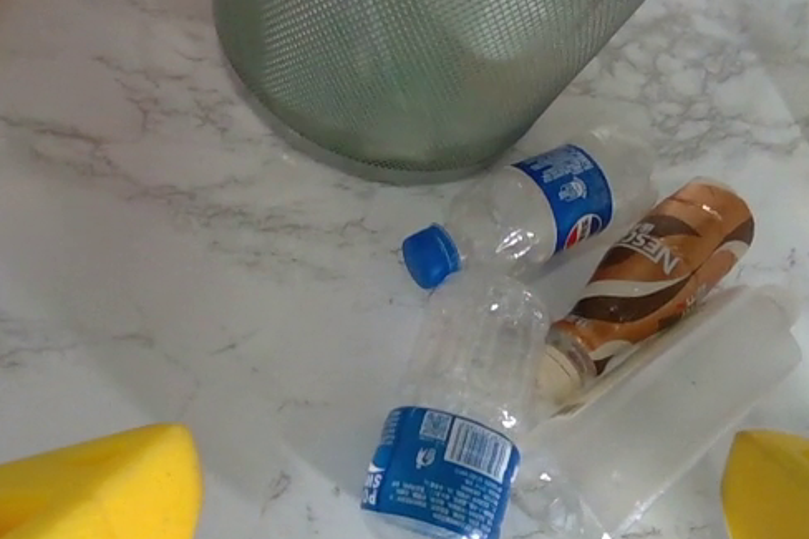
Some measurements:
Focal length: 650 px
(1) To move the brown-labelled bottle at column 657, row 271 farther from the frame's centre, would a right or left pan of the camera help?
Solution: left
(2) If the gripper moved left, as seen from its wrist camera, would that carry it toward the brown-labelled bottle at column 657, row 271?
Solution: no
